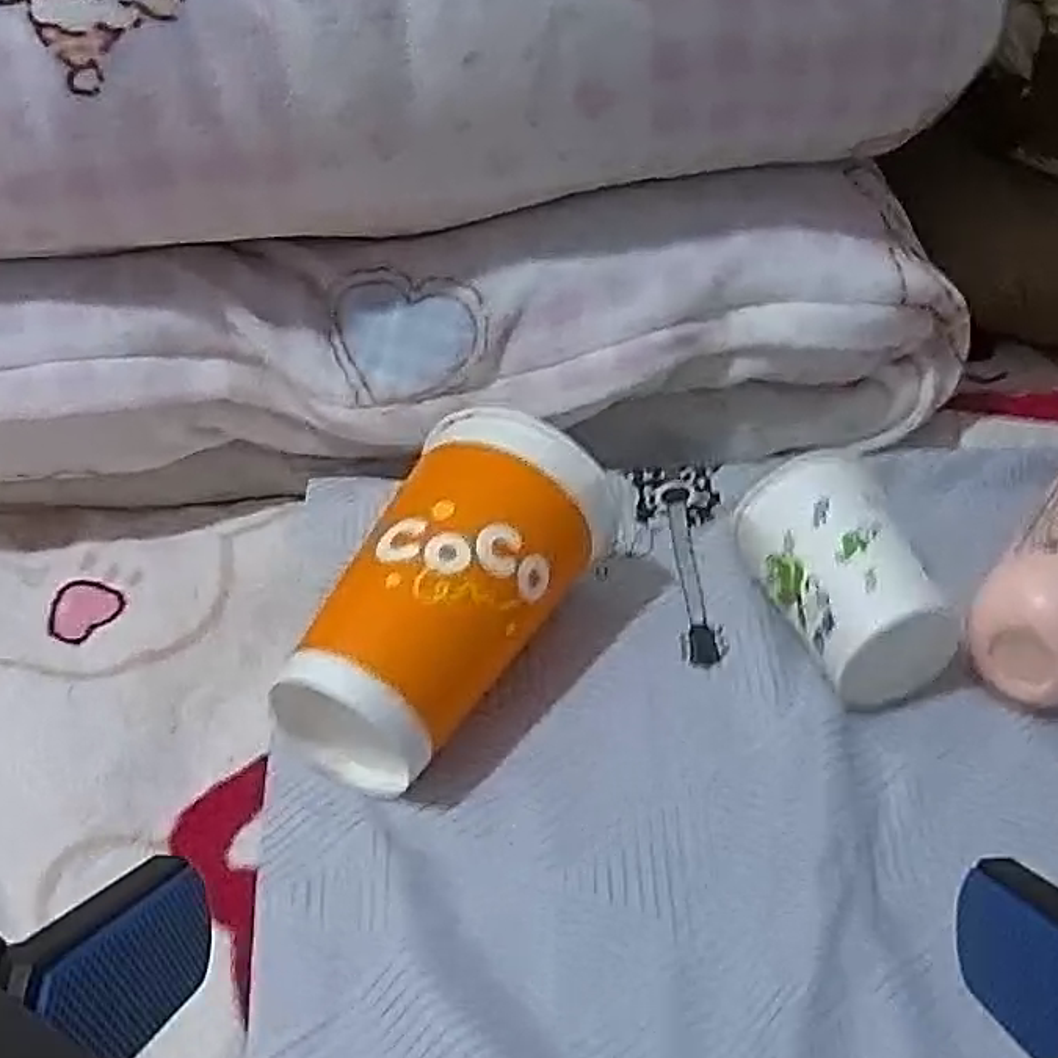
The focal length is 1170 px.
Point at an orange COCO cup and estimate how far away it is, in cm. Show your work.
Location: (499, 514)
Edge pixels: (302, 747), (566, 436)
Size in pixels = √((566 − 302)² + (747 − 436)²) = 408 px
Physical size ≈ 14.6 cm
Distance from the camera = focal length × physical size ÷ size in pixels = 1170 × 14.6 ÷ 408 = 41.9 cm
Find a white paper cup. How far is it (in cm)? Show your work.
Location: (822, 543)
Edge pixels: (778, 469), (914, 691)
Size in pixels = √((914 − 778)² + (691 − 469)²) = 260 px
Physical size ≈ 9.6 cm
Distance from the camera = focal length × physical size ÷ size in pixels = 1170 × 9.6 ÷ 260 = 43.2 cm
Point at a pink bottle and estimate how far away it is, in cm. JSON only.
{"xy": [1047, 621], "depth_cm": 39.6}
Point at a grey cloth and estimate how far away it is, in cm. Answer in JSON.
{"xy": [648, 931], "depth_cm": 35.7}
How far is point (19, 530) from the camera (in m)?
0.51
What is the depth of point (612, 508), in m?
0.44
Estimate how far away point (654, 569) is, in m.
0.49
